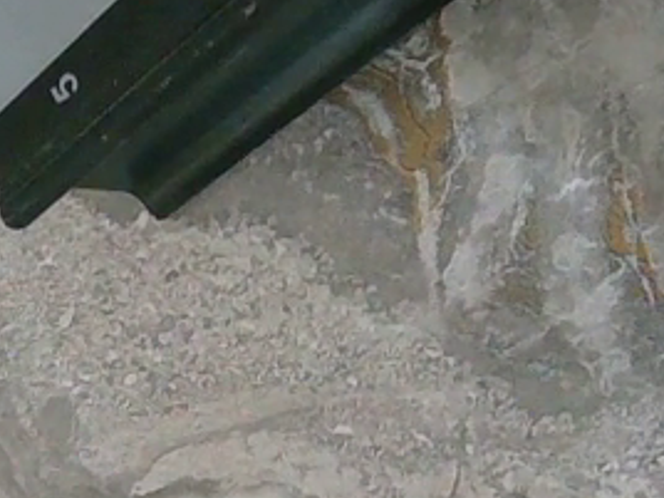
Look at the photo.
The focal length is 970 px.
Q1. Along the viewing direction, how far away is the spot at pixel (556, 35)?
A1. 0.156 meters

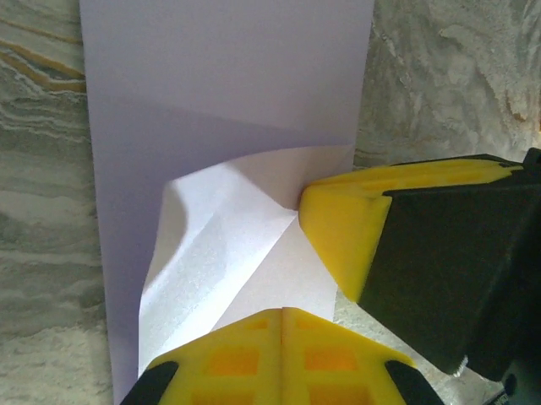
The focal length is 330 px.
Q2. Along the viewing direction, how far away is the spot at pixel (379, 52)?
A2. 0.133 meters

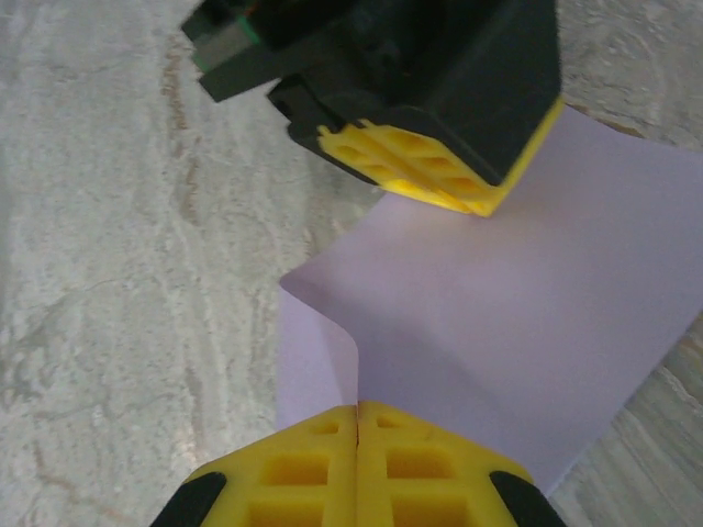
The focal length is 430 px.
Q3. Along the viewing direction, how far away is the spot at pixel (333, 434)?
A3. 0.076 meters

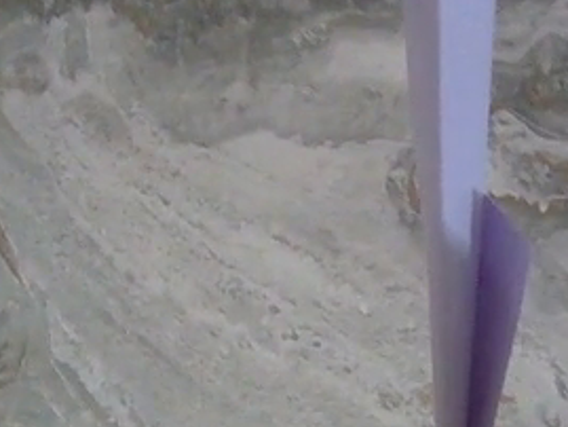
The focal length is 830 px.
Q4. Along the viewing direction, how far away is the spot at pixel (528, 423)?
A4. 0.203 meters

